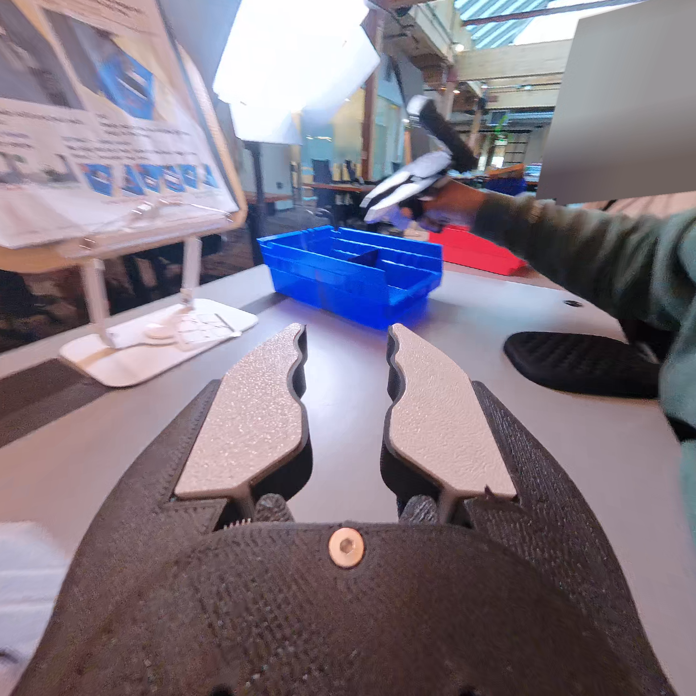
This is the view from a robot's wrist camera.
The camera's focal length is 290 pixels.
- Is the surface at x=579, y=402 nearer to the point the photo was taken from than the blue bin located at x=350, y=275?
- Yes.
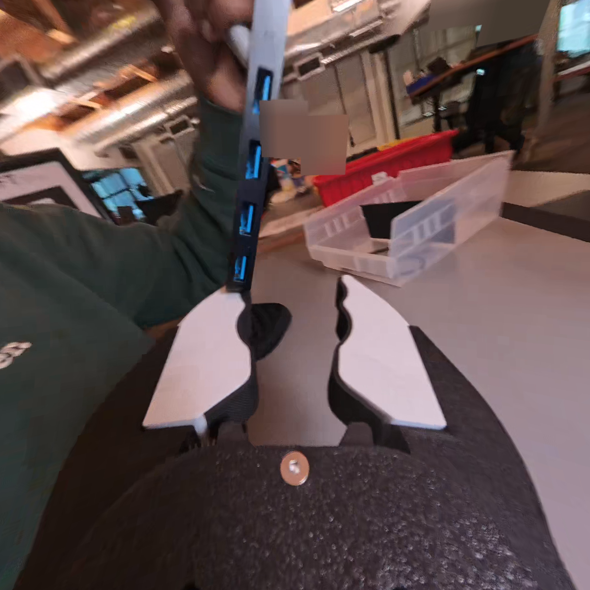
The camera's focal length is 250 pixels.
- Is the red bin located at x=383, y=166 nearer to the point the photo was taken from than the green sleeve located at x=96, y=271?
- No.
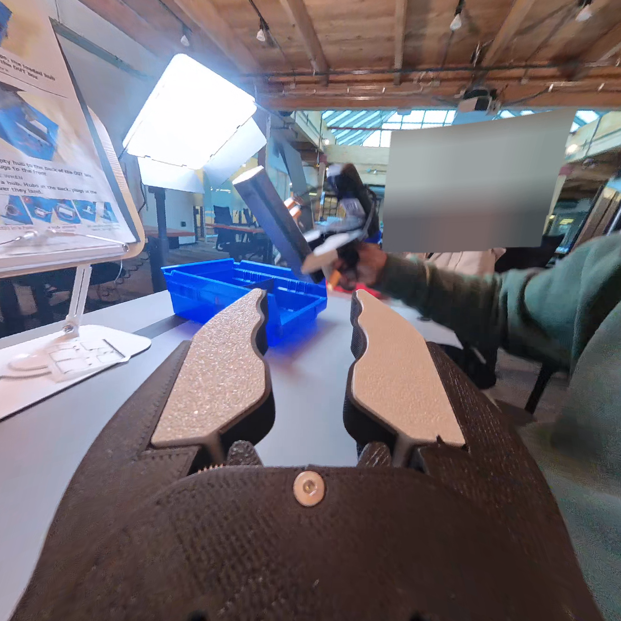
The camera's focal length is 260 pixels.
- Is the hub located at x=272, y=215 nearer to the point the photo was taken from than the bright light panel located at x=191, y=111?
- Yes.
